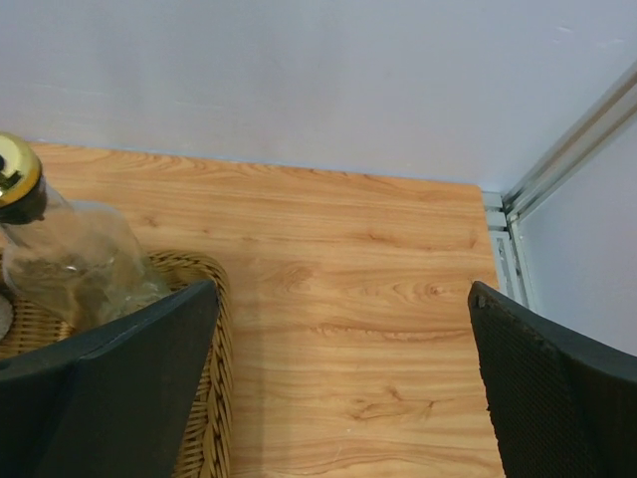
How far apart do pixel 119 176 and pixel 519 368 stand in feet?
1.589

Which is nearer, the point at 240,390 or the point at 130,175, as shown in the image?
the point at 240,390

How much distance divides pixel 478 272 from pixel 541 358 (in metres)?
0.439

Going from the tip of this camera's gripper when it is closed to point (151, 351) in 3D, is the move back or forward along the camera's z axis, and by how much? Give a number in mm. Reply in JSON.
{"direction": "back", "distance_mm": 41}

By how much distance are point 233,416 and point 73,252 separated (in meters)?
0.234

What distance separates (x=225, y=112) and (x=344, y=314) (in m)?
0.243

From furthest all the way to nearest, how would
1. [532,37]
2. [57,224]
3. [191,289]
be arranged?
[532,37], [57,224], [191,289]

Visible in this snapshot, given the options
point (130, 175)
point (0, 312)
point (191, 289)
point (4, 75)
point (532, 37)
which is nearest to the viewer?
point (191, 289)

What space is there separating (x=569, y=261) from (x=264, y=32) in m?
0.415

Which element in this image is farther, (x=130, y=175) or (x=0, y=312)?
(x=130, y=175)

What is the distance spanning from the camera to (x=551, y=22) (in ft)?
1.123

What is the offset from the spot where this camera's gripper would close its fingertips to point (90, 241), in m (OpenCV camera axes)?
(-0.126, -0.017, 0.085)

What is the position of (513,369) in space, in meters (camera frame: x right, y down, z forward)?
(0.048, 0.032, 0.101)

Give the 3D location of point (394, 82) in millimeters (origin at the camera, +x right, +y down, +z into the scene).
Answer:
(74, -151, 406)

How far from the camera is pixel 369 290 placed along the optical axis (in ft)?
1.539

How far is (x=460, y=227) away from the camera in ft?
1.711

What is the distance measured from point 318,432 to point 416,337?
139 mm

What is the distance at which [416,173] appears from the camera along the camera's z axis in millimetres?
537

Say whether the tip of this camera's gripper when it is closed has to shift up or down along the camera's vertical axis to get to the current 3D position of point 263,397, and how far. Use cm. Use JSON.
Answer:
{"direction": "down", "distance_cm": 13.1}

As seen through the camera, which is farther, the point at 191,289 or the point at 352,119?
the point at 352,119

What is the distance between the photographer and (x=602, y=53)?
14.43 inches

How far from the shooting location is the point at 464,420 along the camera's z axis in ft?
1.379

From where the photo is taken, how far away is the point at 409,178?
0.544 m

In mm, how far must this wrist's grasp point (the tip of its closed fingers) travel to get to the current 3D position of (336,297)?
315

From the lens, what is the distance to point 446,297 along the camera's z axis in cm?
47.8

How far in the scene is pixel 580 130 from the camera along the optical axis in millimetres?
442

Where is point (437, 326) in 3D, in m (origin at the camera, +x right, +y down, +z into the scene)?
(0.131, 0.096, 0.461)
